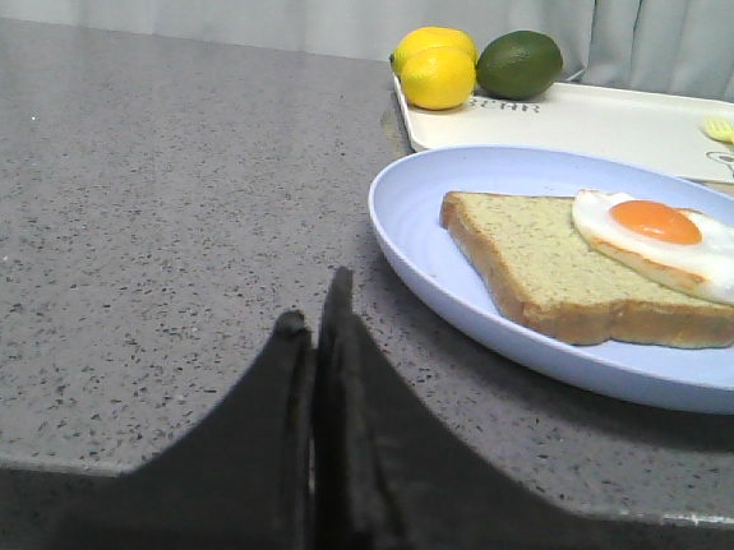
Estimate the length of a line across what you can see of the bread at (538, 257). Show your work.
Actual size ≈ 12.6 cm
Opposite edges: (445, 195), (670, 345)
Size in pixels = sqrt((670 - 445)^2 + (345 - 195)^2) = 270 px
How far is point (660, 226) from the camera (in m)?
0.292
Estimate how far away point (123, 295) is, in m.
0.264
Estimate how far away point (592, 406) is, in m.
0.230
